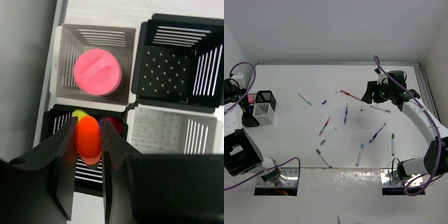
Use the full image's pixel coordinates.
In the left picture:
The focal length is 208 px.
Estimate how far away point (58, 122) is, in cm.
23.1
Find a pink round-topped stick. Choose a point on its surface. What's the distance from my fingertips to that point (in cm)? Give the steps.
Where the fingertips would meet: at (88, 123), depth ≈ 14.9 cm
Pink round-topped stick: at (97, 72), depth ≈ 17.5 cm
Ahead = object depth - fingertip depth = 17.5 - 14.9 = 2.6 cm
Right of the fingertips ≈ 0.7 cm
Down from the fingertips ≈ -4.0 cm
Total distance = √(ahead² + right² + down²) = √(2.6² + 0.7² + (-4.0)²) = 4.8 cm
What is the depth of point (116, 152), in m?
0.084
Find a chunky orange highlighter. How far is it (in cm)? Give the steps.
Pixel: (89, 144)
Edges: (88, 115), (88, 164)
Size in pixels = 164 - 115 = 49 px
Actual size ≈ 3.2 cm
Depth = focal length × actual size / size in pixels = 208 × 3.2 / 49 = 13.6 cm
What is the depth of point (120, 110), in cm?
19.8
